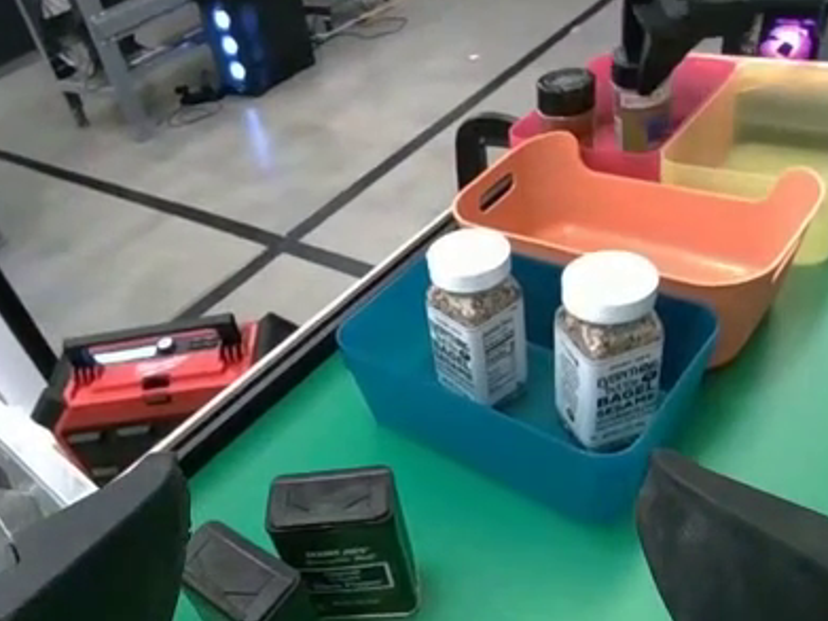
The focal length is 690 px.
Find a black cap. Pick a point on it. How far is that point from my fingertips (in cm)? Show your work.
Where the fingertips would meet: pixel (413, 488), depth: about 11.0 cm
Black cap: pixel (566, 87), depth: about 51.8 cm
Forward = object depth - fingertip depth = 51.8 - 11.0 = 40.8 cm
Right of the fingertips: about 15.4 cm
Down from the fingertips: about -23.2 cm
Total distance = sqrt(forward^2 + right^2 + down^2) = sqrt(40.8^2 + 15.4^2 + (-23.2)^2) = 49.4 cm
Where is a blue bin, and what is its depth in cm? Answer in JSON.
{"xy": [515, 444], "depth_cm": 35.1}
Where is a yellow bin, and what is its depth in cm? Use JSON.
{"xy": [797, 115], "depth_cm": 56.6}
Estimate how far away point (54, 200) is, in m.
2.94
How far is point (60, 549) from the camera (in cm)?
7.1
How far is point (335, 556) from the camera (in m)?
0.31
